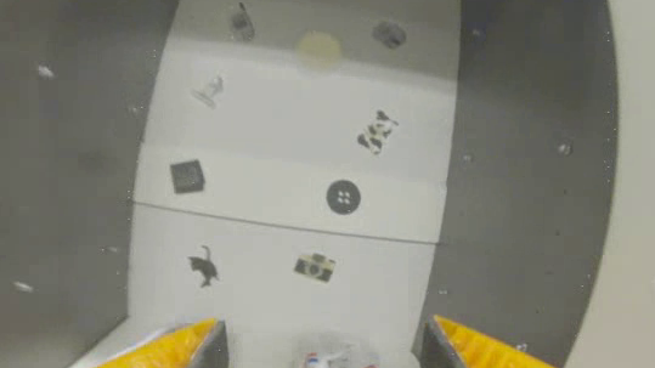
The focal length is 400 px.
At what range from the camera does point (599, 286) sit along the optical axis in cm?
17.1

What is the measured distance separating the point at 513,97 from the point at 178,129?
336mm

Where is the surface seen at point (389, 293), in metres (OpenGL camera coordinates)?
(0.070, -0.141, -0.430)

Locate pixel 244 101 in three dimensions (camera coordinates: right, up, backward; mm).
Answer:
(-89, 103, -417)

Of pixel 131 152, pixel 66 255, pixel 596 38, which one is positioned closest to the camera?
pixel 596 38

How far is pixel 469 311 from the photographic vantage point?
0.319 meters

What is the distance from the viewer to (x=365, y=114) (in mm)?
433

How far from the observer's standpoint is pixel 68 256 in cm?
27.1

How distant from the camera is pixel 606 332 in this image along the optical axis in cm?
15.4

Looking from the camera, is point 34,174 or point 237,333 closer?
point 34,174

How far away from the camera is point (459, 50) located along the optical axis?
446mm

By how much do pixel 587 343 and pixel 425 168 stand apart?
299 millimetres

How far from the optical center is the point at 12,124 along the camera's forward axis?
183 millimetres

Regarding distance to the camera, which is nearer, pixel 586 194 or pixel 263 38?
pixel 586 194

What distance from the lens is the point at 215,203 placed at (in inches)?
16.19

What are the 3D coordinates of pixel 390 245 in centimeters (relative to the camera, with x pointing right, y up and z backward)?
(7.0, -7.8, -43.1)

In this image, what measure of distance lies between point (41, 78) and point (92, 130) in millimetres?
92

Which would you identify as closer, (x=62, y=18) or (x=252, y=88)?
(x=62, y=18)

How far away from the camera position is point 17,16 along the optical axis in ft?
0.513

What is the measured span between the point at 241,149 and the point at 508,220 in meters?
0.276

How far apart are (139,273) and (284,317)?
17.4 centimetres

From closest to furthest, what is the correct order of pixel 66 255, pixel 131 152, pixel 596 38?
pixel 596 38 → pixel 66 255 → pixel 131 152

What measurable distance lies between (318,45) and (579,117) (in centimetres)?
30.4
